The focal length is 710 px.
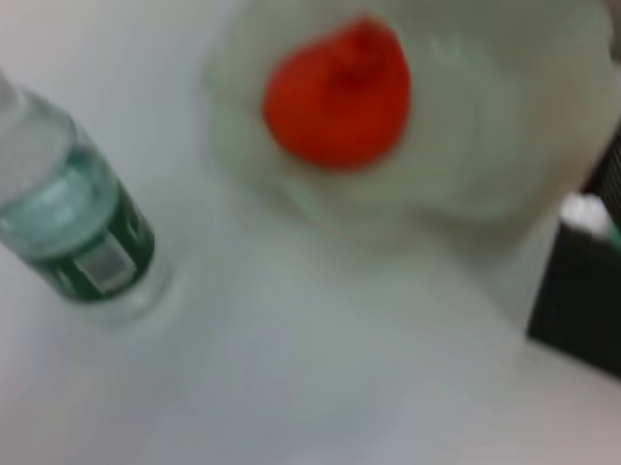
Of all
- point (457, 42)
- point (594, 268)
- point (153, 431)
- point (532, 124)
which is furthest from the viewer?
point (457, 42)

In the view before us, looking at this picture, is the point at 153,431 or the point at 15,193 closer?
the point at 15,193

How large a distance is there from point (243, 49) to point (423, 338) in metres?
0.200

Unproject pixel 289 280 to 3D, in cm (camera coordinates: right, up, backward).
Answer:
(-1.2, -2.7, -38.6)

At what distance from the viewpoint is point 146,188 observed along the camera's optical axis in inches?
17.17

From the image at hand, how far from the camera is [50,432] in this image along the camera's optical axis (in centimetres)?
36.1

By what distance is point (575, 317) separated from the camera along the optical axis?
303 mm

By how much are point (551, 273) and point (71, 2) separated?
1.398 ft

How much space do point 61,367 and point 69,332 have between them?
0.066 ft

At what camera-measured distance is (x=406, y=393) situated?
34.4 centimetres

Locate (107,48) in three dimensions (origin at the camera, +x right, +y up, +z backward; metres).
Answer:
(-0.146, 0.132, -0.510)

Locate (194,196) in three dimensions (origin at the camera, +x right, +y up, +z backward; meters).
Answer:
(-0.070, 0.022, -0.427)

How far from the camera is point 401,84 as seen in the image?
1.302 feet

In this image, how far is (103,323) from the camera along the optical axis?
39.0 cm

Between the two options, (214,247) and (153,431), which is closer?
(153,431)

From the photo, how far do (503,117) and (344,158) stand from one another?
9.8cm

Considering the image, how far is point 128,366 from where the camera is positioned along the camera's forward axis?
0.374 metres

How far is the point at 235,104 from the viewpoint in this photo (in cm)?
40.9

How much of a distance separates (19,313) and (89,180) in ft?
0.442

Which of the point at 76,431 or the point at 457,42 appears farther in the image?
the point at 457,42

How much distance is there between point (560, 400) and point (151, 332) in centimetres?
20.9

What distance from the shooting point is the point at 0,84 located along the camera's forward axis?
26.6cm

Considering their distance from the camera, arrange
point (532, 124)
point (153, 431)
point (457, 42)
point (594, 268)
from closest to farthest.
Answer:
1. point (594, 268)
2. point (153, 431)
3. point (532, 124)
4. point (457, 42)
